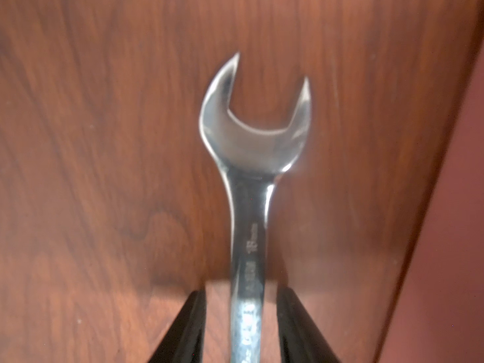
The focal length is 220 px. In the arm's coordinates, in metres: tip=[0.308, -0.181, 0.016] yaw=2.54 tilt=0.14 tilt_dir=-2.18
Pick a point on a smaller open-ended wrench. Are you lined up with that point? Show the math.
Smaller open-ended wrench: pixel (253, 154)
Going straight down, the gripper lands at: (245, 292)
Error right in the picture ≈ 0.003 m
Error up in the picture ≈ 0.057 m
Picture right, in the arm's axes = (cos(yaw), sin(yaw)) = (cos(2.54), sin(2.54)) = (-0.824, 0.566)
Picture up, in the arm's axes = (-sin(yaw), cos(yaw)) = (-0.566, -0.824)
Move = error right * picture right + error up * picture up = 0.003 * (-0.824, 0.566) + 0.057 * (-0.566, -0.824) = (-0.035, -0.045) m
Target = tip + move = (0.308, -0.181) + (-0.035, -0.045) = (0.273, -0.226) m
Distance to move = sqrt((-0.035)^2 + (-0.045)^2) = 0.057 m
Lined up (within 0.02 m)? 0.057 >= 0.02, so no
